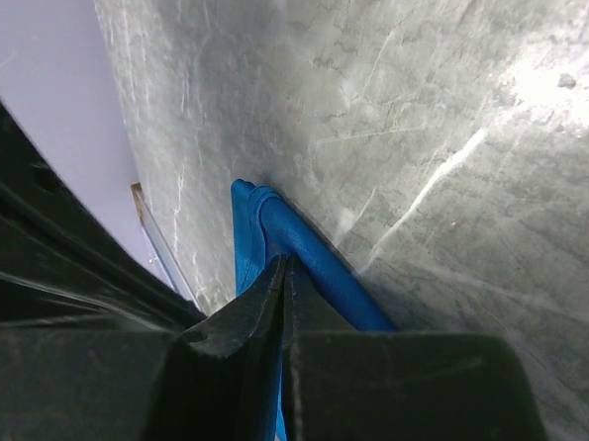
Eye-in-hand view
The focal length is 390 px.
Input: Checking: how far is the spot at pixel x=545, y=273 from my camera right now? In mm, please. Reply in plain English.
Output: The spot at pixel x=545, y=273 appears at a camera distance of 68 mm.
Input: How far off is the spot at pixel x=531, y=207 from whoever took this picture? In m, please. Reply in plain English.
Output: Seen from the camera, the spot at pixel x=531, y=207 lies at a depth of 0.066 m.
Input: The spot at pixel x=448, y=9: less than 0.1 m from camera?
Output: yes
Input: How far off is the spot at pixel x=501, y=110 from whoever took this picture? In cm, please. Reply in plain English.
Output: Along the camera's viewing axis, the spot at pixel x=501, y=110 is 6.5 cm out.
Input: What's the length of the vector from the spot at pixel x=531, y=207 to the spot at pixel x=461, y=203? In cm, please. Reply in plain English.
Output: Measured point to point, the spot at pixel x=531, y=207 and the spot at pixel x=461, y=203 are 1.4 cm apart.
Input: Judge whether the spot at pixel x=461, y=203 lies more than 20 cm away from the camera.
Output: no
